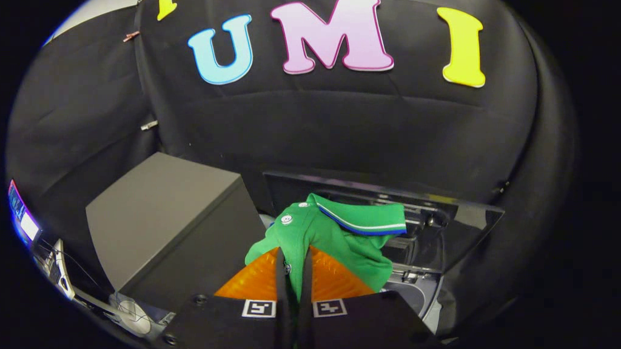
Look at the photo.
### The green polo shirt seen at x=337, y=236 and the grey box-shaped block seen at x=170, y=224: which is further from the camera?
the grey box-shaped block

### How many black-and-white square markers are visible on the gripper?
Two markers

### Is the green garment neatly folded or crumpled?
The green garment is crumpled.

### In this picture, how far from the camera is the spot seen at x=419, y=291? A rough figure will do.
~0.27 m

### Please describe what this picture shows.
A gripper with orange fingers is at a crumpled green garment with a striped edge, beside a large grey box-shaped object and in front of a black cloth backdrop bearing colourful letters.

